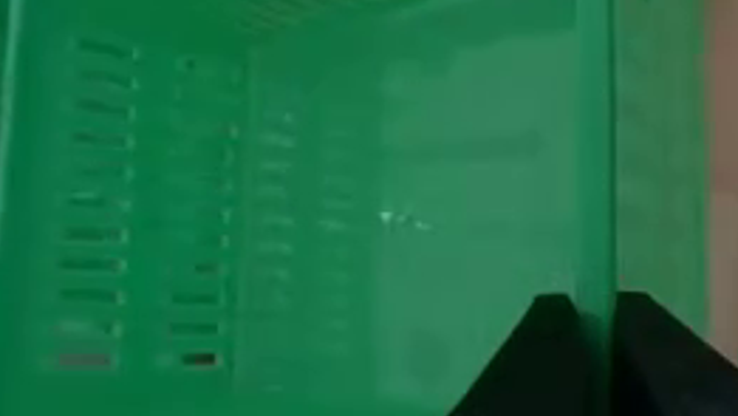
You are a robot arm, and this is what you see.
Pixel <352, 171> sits 21cm from the camera.
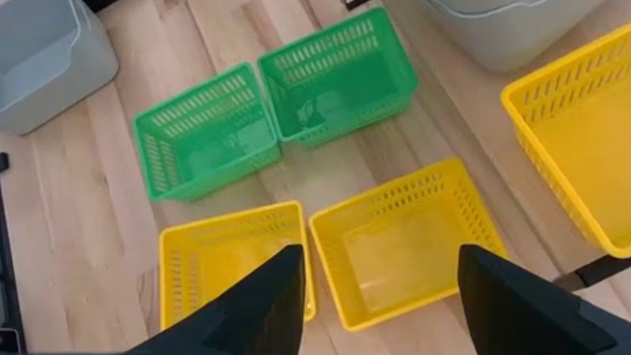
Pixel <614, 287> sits 38cm from the camera.
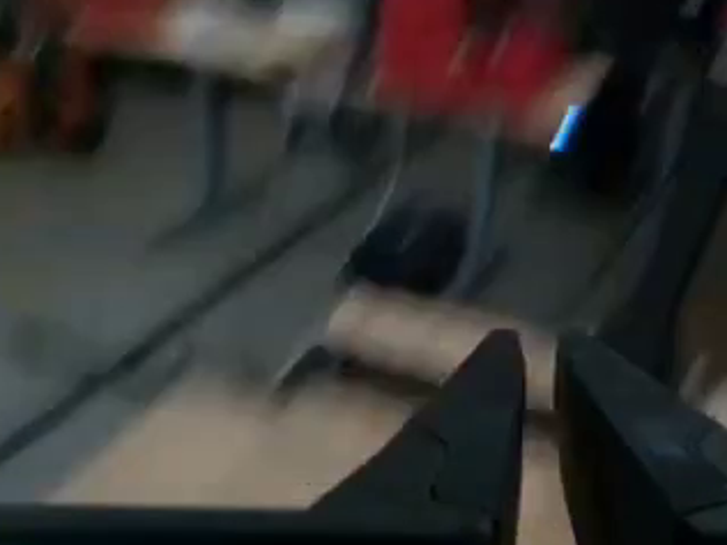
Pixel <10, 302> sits 279cm from the camera.
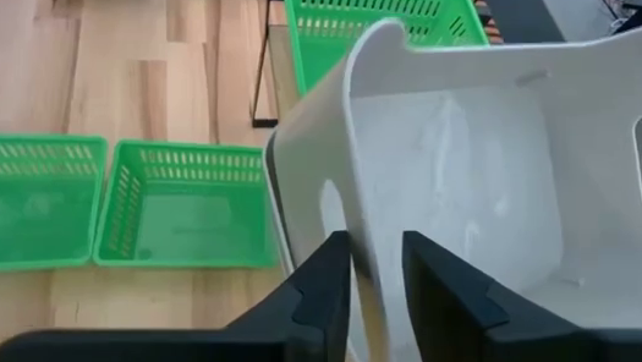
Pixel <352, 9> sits 33cm from the camera.
